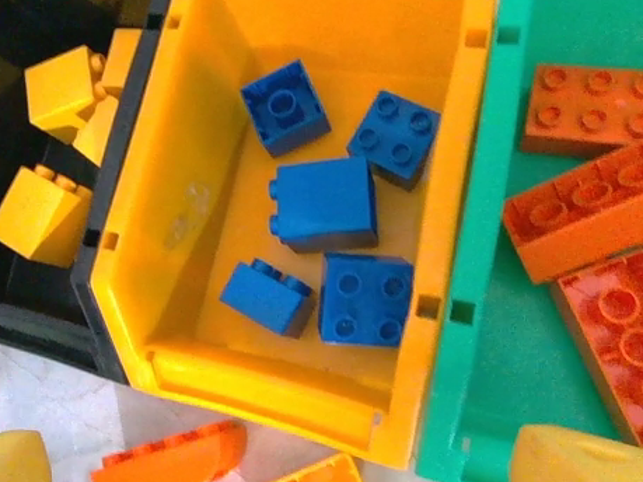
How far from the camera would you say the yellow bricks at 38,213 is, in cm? 25.8 centimetres
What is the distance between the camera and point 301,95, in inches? 10.4 inches
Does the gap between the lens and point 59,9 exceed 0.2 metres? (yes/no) yes
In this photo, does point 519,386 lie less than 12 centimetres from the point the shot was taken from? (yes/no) no
